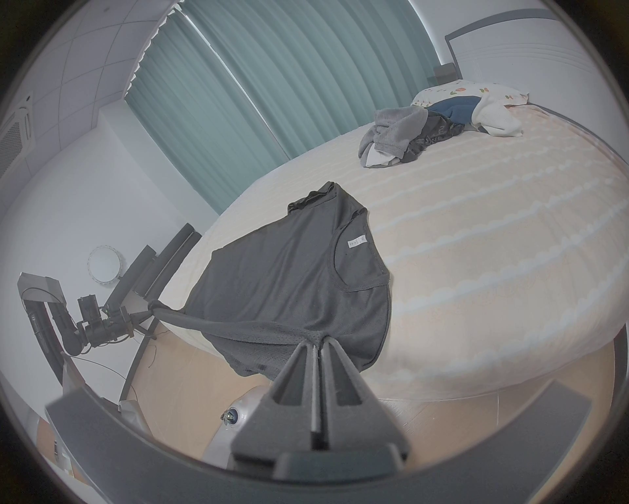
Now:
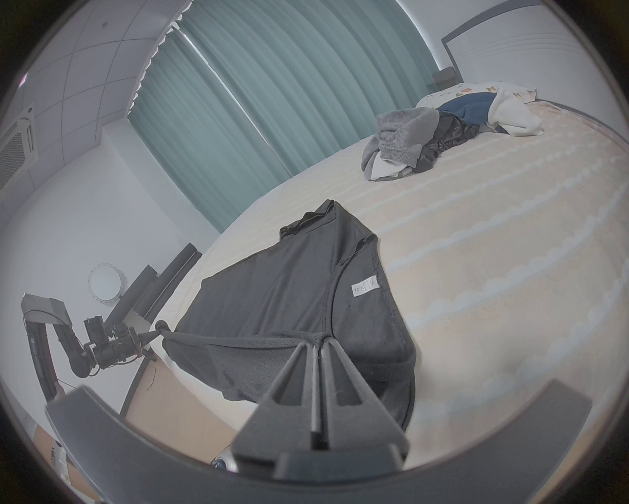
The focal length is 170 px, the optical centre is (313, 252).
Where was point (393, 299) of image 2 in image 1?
[377, 249]
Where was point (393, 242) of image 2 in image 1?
[378, 214]
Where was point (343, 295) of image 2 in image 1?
[341, 249]
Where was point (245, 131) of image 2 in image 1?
[245, 113]
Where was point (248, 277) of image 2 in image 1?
[261, 243]
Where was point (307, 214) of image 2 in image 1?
[311, 192]
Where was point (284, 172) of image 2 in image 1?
[283, 155]
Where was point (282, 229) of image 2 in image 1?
[290, 205]
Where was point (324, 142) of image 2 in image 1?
[324, 127]
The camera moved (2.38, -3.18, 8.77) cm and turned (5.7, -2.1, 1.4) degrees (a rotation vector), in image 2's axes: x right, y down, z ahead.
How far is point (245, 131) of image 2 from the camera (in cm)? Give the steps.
In image 1: (245, 113)
Lens distortion: too large to triangulate
Estimated depth ≈ 145.2 cm
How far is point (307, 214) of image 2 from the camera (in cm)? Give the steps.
In image 1: (311, 192)
Lens distortion: small
With the camera's turn undone = (311, 192) rotated by (-5.7, 2.1, -1.4) degrees = (316, 210)
Disparity in x = 316 − 307 = 9 px, too small to triangulate
Estimated depth ≈ 39.5 cm
